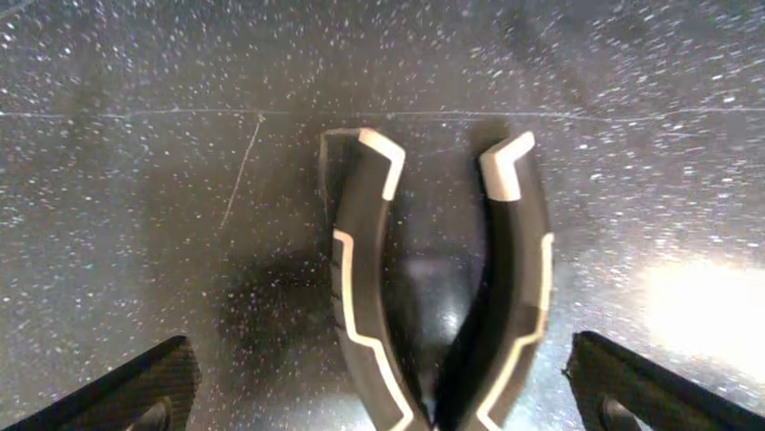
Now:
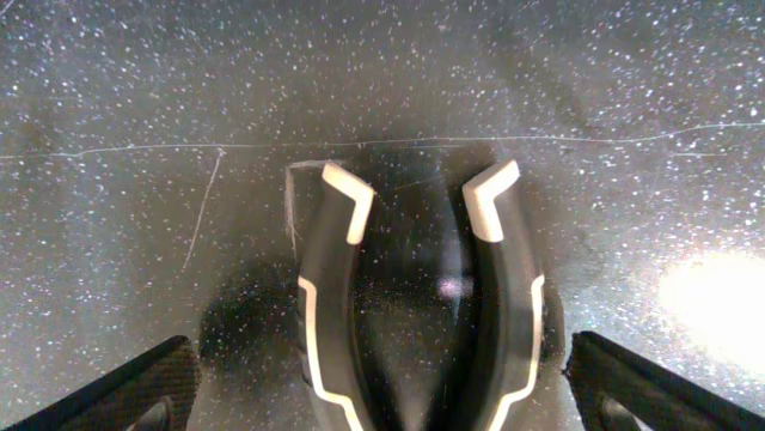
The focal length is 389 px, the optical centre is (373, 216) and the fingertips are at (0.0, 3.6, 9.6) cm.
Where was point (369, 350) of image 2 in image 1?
[391, 306]
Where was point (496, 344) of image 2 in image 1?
[511, 289]
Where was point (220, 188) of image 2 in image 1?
[259, 151]
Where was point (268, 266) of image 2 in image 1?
[301, 225]
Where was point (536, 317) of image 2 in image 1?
[545, 267]
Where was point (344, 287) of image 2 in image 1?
[377, 240]
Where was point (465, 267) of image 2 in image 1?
[480, 230]
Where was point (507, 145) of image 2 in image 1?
[519, 120]
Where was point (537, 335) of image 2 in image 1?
[546, 281]
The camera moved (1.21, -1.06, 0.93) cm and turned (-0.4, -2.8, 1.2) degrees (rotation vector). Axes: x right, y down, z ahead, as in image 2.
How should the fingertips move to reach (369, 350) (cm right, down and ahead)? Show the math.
In image 1: (391, 306)
Lens distortion: small
Corrected for the turn = (391, 306) rotated by (0.4, 2.8, -1.2) degrees = (412, 303)
Disparity in y = 303 - 350 = -47 px
Pixels from centre = 303 - 216 = 87 px
Depth = (focal length · move down - pixels from centre · move ahead) / disparity = (389 · (-1.06) - 87 · 0.93) / (-47) = (-412.34 - 80.91) / (-47) = -493.25 / (-47) = 10.5 cm
Right of the camera = (x - centre x) · depth / focal length = (369 - 373) · 10.5 / 389 = -0.1 cm
Down from the camera = (y - centre y) · depth / focal length = (350 - 216) · 10.5 / 389 = 3.6 cm
From the fingertips = (right, down, depth) - fingertips = (-0.1, 3.6, 10.5) - (0.0, 3.6, 9.6) = (-0.1, 0.0, 0.9) cm
Would the fingertips close on that exact spot? maybe
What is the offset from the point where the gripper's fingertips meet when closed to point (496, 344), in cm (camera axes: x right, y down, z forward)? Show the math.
In image 1: (511, 289)
Lens distortion: small
Corrected for the turn = (511, 289) rotated by (0.4, 2.8, -1.2) degrees = (534, 284)
Disparity in y = 284 - 344 = -60 px
Pixels from centre = 284 - 216 = 68 px
Depth = (focal length · move down - pixels from centre · move ahead) / disparity = (389 · (-1.06) - 68 · 0.93) / (-60) = (-412.34 - 63.24) / (-60) = -475.58 / (-60) = 7.9 cm
Right of the camera = (x - centre x) · depth / focal length = (496 - 373) · 7.9 / 389 = 2.5 cm
Down from the camera = (y - centre y) · depth / focal length = (344 - 216) · 7.9 / 389 = 2.6 cm
From the fingertips = (right, down, depth) - fingertips = (2.5, 2.6, 7.9) - (0.0, 3.6, 9.6) = (2.5, -1.0, -1.7) cm
Would the fingertips close on that exact spot? maybe
